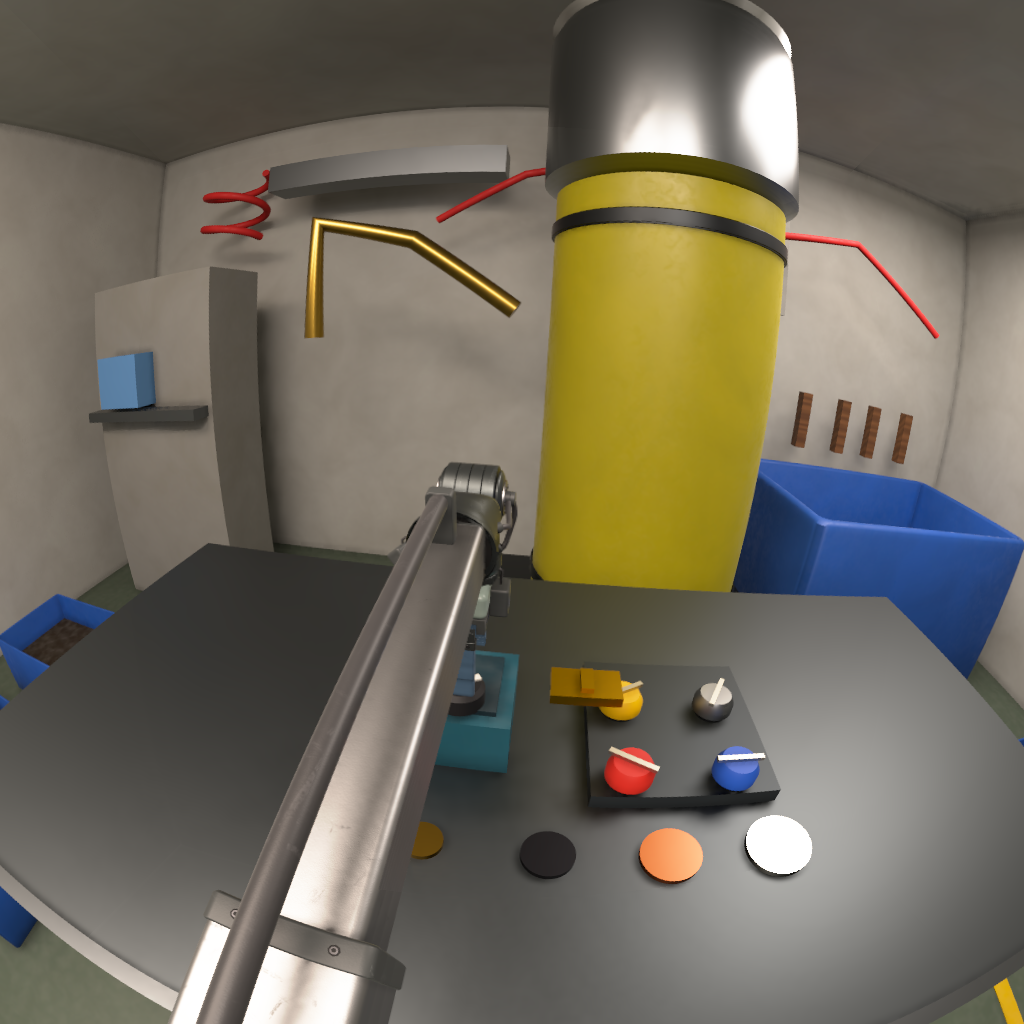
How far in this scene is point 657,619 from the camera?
3.254 ft

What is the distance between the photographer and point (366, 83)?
1.694 metres

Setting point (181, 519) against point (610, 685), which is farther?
point (181, 519)

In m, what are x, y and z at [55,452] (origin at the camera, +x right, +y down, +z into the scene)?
(-2.551, -0.332, 1.890)

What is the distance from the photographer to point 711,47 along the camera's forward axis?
76.4 cm

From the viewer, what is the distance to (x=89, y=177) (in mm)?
1596

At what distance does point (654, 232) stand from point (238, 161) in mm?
2800

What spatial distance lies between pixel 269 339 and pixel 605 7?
2.494 meters

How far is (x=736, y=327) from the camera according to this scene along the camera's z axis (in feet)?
3.557

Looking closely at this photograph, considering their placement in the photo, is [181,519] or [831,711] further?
[181,519]

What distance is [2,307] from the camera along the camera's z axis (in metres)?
1.327

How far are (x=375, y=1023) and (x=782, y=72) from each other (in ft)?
5.892

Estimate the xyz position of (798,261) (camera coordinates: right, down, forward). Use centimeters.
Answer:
(160.8, -140.6, 218.3)

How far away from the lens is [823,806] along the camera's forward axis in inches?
20.08

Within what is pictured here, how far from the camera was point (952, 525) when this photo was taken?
203.2 centimetres

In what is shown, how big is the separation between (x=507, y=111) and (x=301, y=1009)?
305.0 centimetres

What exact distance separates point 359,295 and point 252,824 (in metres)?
2.619

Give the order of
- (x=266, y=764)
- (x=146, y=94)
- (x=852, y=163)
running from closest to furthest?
(x=266, y=764) → (x=146, y=94) → (x=852, y=163)

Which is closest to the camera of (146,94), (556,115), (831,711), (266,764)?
(266,764)

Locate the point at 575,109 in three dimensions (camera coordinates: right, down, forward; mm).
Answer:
(170, -1076, 998)

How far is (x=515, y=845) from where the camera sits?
1.620 feet

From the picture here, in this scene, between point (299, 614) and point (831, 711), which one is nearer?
point (831, 711)

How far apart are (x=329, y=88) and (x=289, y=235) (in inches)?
36.24
